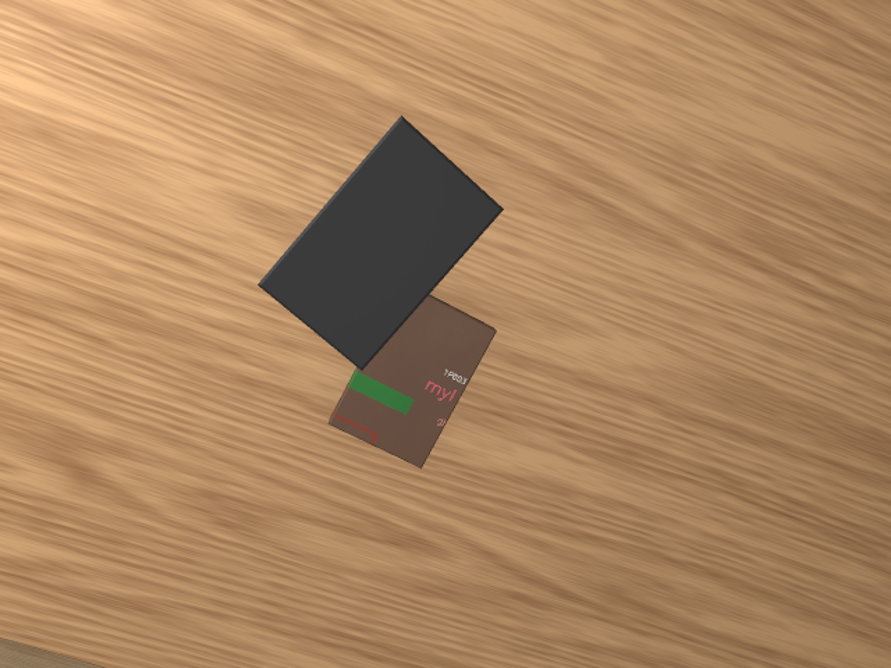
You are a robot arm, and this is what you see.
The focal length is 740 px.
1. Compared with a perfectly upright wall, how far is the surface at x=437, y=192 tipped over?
approximately 90 degrees
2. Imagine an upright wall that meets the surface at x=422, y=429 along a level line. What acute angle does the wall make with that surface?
approximately 90 degrees
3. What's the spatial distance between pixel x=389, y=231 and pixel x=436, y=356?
approximately 182 mm
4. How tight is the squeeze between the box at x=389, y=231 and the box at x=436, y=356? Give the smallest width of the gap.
approximately 8 mm
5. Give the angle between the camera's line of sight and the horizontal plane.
approximately 78 degrees
